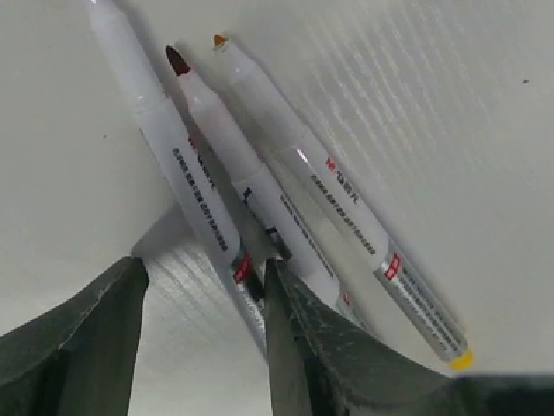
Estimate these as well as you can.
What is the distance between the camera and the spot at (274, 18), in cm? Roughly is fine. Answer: 13 centimeters
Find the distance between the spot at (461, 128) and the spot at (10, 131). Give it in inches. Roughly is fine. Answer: 5 inches
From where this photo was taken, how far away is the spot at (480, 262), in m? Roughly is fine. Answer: 0.17 meters
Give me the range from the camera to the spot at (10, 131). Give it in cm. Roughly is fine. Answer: 12 centimeters
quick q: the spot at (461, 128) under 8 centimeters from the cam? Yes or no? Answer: no
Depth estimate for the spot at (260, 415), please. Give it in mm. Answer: 180 millimeters
